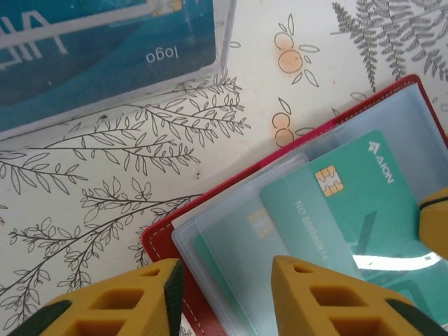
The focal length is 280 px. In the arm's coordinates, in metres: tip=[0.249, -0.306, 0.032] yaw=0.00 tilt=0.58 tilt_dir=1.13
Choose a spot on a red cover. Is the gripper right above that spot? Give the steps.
Red cover: at (159, 245)
Spot straight below the gripper: (217, 261)
Error right in the image ~ -0.021 m
Error up in the image ~ 0.007 m
Image right, in the arm's axes = (cos(yaw), sin(yaw)) = (cos(0.00), sin(0.00)) = (1.000, 0.000)
Image up, in the arm's axes = (-sin(yaw), cos(yaw)) = (0.000, 1.000)
Move = error right * image right + error up * image up = -0.021 * (1.000, 0.000) + 0.007 * (0.000, 1.000) = (-0.021, 0.007) m
Goal = tip + move = (0.249, -0.306) + (-0.021, 0.007) = (0.228, -0.299) m
Length of the move = sqrt((-0.021)**2 + 0.007**2) = 0.022 m
Lined up (within 0.02 m)? 0.022 >= 0.02, so no
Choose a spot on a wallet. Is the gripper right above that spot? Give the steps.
Wallet: at (332, 199)
Spot straight below the gripper: (217, 261)
Error right in the image ~ 0.047 m
Error up in the image ~ 0.023 m
Image right, in the arm's axes = (cos(yaw), sin(yaw)) = (cos(0.00), sin(0.00)) = (1.000, 0.000)
Image up, in the arm's axes = (-sin(yaw), cos(yaw)) = (0.000, 1.000)
Move = error right * image right + error up * image up = 0.047 * (1.000, 0.000) + 0.023 * (0.000, 1.000) = (0.047, 0.023) m
Goal = tip + move = (0.249, -0.306) + (0.047, 0.023) = (0.296, -0.283) m
Length of the move = sqrt(0.047**2 + 0.023**2) = 0.052 m
Lined up (within 0.02 m)? 0.052 >= 0.02, so no
